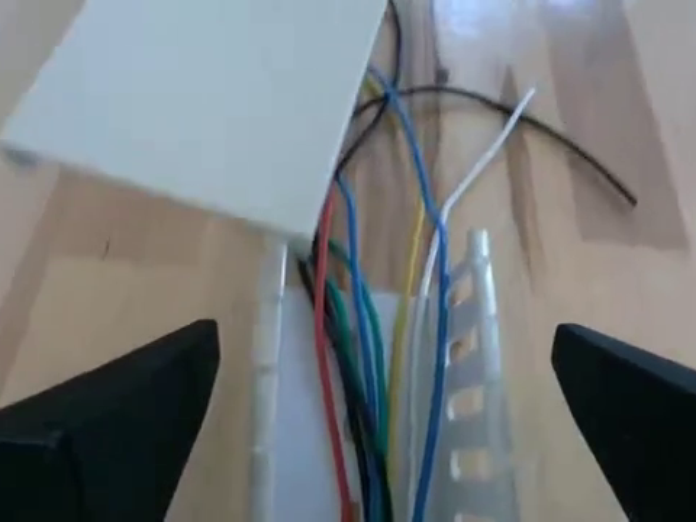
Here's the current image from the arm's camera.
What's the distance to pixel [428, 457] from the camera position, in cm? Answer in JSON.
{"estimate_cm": 13.2}
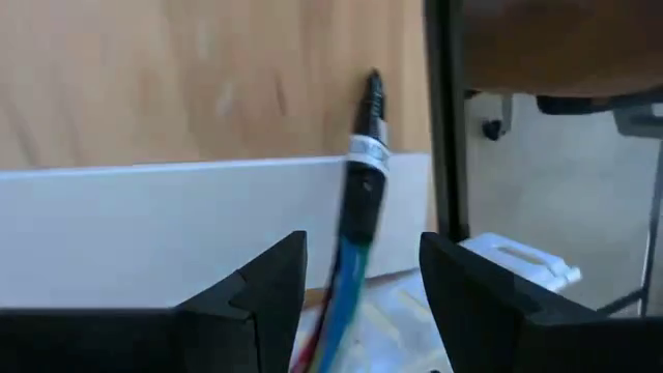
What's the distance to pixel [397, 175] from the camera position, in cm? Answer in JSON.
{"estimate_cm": 16.4}
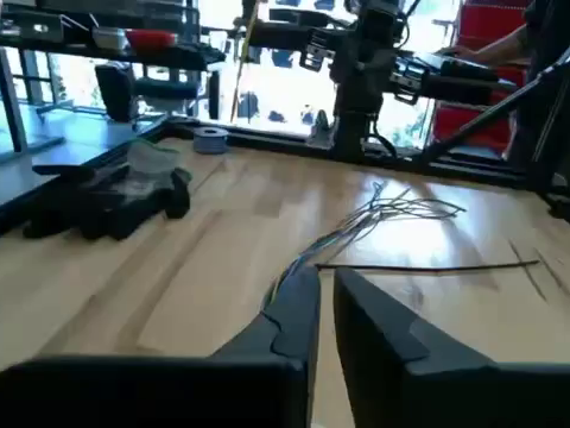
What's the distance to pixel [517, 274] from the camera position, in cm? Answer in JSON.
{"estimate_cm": 46.0}
